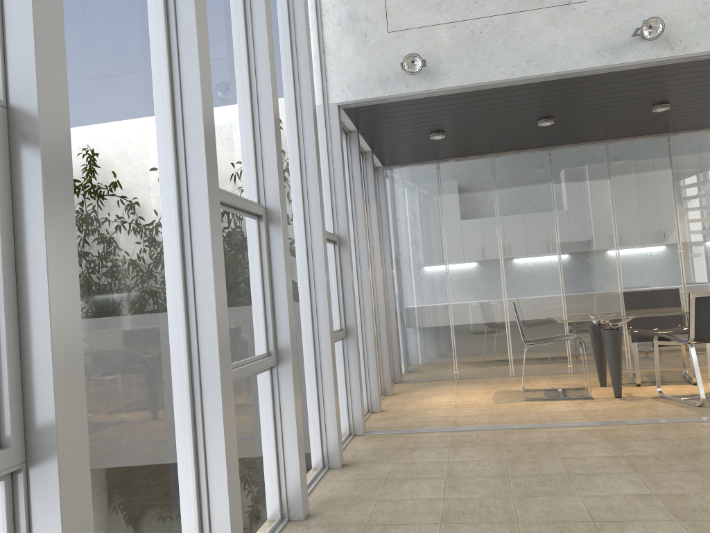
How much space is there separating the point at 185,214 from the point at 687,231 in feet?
21.4

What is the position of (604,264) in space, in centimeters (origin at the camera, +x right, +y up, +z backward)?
(294, 2, -725)

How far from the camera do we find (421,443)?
4507 mm

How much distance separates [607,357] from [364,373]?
2236 mm

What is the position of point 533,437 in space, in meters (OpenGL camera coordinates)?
(1.28, -1.23, -4.41)

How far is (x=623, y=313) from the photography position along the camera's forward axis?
5913 millimetres

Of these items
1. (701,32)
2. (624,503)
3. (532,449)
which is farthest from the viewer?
(701,32)

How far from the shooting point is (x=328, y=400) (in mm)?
4042

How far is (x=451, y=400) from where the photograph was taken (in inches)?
242

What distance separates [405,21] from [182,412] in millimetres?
3870

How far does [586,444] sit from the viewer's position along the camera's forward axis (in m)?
4.11

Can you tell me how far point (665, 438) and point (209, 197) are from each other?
3466mm

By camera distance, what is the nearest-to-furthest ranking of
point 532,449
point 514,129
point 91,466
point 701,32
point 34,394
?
point 34,394, point 91,466, point 532,449, point 701,32, point 514,129

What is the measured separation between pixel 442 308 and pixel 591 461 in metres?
3.88

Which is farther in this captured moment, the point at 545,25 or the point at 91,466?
the point at 545,25

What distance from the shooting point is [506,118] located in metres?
5.91

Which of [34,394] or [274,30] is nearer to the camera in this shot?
[34,394]

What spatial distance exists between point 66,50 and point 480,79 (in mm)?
3706

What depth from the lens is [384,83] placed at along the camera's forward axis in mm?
4975

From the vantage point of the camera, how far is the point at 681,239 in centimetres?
707

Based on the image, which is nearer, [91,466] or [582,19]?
[91,466]

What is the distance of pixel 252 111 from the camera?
3225mm

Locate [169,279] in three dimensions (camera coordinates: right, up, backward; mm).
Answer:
(-656, -45, -2176)
